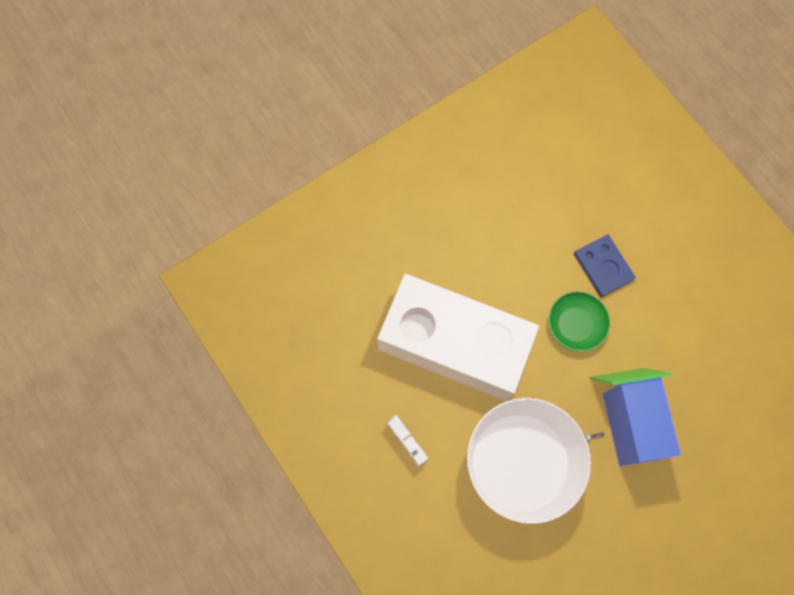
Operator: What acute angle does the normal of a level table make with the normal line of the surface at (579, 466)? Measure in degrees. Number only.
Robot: 80
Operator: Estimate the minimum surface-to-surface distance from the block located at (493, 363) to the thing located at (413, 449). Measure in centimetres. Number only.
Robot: 7.9
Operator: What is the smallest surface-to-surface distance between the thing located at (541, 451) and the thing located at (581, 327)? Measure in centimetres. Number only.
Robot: 9.6
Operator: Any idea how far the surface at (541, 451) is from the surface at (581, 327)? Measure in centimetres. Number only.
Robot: 18.6
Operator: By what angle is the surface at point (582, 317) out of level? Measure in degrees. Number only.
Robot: 1
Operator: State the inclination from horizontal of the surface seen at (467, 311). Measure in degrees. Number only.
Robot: 0
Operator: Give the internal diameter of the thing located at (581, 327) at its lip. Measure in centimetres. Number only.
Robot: 8.3
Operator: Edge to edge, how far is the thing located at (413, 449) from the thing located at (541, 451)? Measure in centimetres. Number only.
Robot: 5.4
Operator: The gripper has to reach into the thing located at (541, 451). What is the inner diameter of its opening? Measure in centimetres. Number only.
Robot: 15.4
